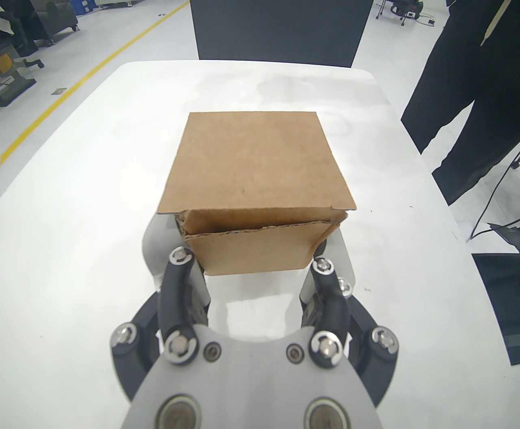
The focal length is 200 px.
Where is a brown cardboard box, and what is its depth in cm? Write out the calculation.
Position in the image: (255, 191)
Opposite edges: (163, 194), (348, 190)
Apparent size = √((348 - 163)² + (194 - 190)²) = 185 px
Actual size ≈ 8.3 cm
Distance = focal length × actual size / apparent size = 200 × 8.3 / 185 = 9.0 cm
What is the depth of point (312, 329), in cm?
6.7
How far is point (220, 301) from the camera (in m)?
0.175
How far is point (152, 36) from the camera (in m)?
2.458
